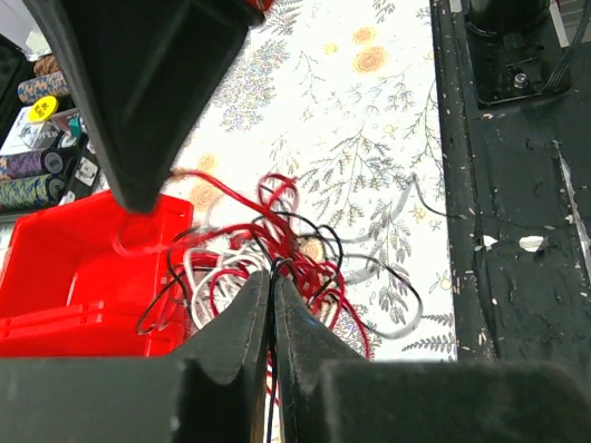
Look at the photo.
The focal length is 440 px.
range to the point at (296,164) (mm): 434
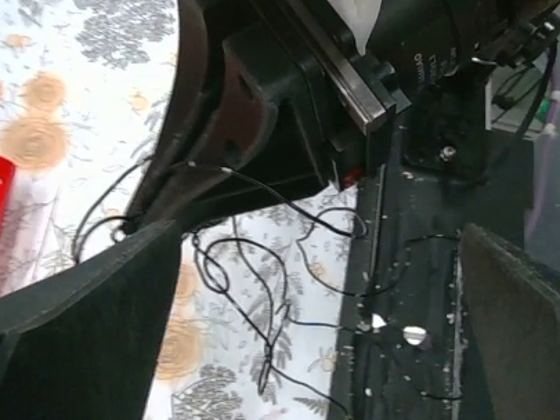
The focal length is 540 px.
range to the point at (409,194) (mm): 419
